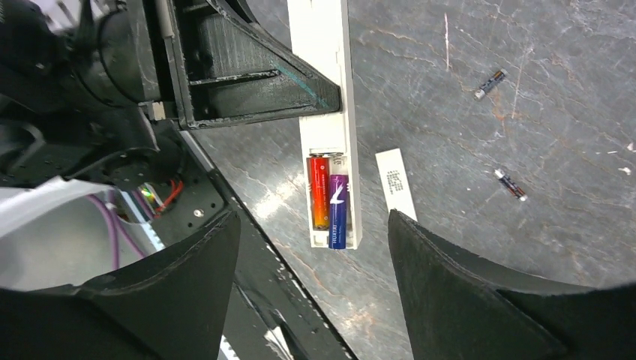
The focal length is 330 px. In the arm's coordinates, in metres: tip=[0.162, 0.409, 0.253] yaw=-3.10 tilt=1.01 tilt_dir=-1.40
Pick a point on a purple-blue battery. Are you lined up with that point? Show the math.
Purple-blue battery: pixel (338, 180)
Spot straight below the gripper: (326, 217)
Gap right in the image ≈ 0.007 m
Gap up in the image ≈ 0.022 m
Image right, in the arm's axes = (cos(yaw), sin(yaw)) = (cos(-3.10), sin(-3.10)) = (-0.999, -0.042)
Image up, in the arm's axes = (-sin(yaw), cos(yaw)) = (0.042, -0.999)
Move = gap right × image right + gap up × image up = 0.007 × (-0.999, -0.042) + 0.022 × (0.042, -0.999) = (-0.006, -0.022) m
Goal = tip + move = (0.162, 0.409) + (-0.006, -0.022) = (0.156, 0.387) m
Length of the move = √((-0.006)² + (-0.022)²) = 0.023 m
Lined up (within 0.02 m)? 0.023 ≥ 0.02, so no
